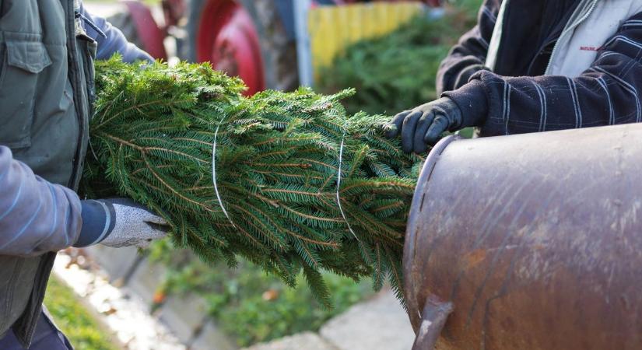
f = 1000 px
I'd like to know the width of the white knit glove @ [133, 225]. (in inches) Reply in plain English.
The width of the white knit glove @ [133, 225] is 3.8 in.
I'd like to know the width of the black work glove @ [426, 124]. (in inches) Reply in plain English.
The width of the black work glove @ [426, 124] is 3.6 in.
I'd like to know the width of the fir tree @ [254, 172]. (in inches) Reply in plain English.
The width of the fir tree @ [254, 172] is 16.3 in.
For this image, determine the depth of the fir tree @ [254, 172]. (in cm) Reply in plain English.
Measured from the camera, the fir tree @ [254, 172] is 233.5 cm away.
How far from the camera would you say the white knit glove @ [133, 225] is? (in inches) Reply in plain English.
The white knit glove @ [133, 225] has a depth from the camera of 89.3 in.
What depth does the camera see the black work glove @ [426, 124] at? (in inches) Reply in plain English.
The distance between the lens and the black work glove @ [426, 124] is 89.3 in.
